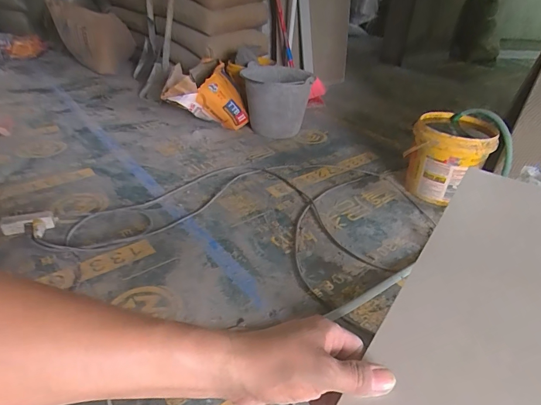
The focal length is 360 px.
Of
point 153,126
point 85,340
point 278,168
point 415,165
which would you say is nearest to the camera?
point 85,340

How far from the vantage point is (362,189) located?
49.21 inches

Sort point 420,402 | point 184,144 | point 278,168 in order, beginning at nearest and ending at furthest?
point 420,402 → point 278,168 → point 184,144

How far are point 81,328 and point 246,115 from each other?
146.3 cm

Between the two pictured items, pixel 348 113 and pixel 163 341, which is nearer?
pixel 163 341

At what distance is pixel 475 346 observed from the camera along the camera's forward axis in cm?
32.3

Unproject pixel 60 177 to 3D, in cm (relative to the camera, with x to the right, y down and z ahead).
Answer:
(-67.8, -8.0, 115.4)

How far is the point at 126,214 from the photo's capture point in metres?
1.042

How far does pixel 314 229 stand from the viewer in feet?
3.424

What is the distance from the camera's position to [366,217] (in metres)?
1.112

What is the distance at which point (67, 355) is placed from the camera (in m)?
0.226

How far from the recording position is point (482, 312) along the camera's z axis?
1.145ft

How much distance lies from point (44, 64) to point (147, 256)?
2090mm

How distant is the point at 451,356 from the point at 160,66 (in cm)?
196.8

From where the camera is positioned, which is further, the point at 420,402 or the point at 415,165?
the point at 415,165

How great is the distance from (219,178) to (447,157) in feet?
2.451

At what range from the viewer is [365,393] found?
10.79 inches

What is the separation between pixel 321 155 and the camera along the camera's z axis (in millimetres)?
1462

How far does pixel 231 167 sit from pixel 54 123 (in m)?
0.841

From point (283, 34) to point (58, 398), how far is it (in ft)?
7.218

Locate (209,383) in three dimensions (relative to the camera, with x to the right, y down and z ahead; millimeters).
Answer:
(-42, 126, 251)

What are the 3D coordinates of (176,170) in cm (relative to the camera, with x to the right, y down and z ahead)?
(-33.8, -11.5, 128.8)

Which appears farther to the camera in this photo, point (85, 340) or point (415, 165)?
point (415, 165)
